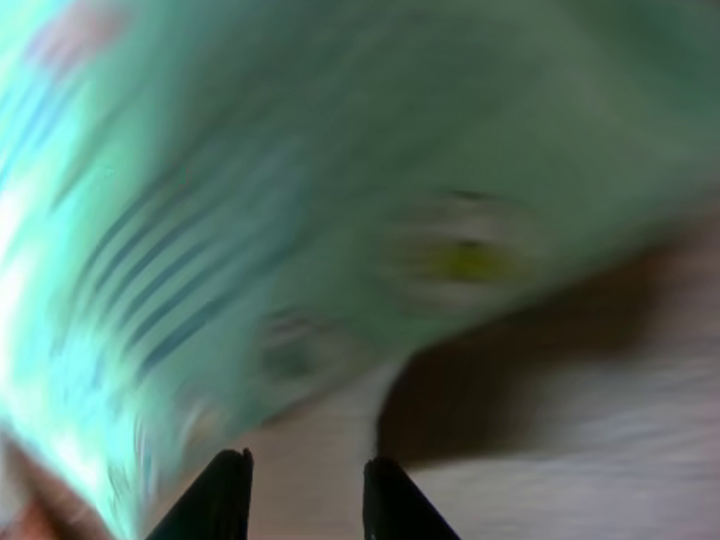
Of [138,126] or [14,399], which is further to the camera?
[14,399]

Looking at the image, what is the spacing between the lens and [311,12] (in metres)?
0.070

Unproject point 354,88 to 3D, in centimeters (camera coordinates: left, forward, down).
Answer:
(0.1, 7.3, -2.3)

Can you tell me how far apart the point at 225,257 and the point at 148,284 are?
0.016 m

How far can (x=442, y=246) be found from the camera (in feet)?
0.261

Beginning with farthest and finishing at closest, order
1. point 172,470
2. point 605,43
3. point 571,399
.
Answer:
point 172,470, point 571,399, point 605,43

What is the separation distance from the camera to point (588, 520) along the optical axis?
0.314 ft

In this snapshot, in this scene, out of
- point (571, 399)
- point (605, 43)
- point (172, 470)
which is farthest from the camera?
point (172, 470)

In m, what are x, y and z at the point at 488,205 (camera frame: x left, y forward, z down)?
(-0.017, 0.076, -0.009)

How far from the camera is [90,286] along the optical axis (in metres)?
0.094

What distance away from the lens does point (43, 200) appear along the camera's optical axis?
0.089 metres

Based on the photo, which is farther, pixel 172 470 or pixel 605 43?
pixel 172 470

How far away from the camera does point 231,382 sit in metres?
0.098

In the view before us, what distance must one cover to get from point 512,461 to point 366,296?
0.038 metres

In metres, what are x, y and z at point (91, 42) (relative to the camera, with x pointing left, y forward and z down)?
(0.038, 0.077, -0.033)

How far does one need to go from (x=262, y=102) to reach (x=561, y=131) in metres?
0.039

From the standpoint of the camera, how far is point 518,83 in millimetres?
69

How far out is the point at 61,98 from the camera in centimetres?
8.1

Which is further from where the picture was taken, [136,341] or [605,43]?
[136,341]

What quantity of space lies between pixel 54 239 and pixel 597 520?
4.07 inches

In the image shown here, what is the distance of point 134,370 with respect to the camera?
3.94 inches

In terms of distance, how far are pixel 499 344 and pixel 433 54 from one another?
0.043 m

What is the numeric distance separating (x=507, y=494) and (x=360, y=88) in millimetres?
71
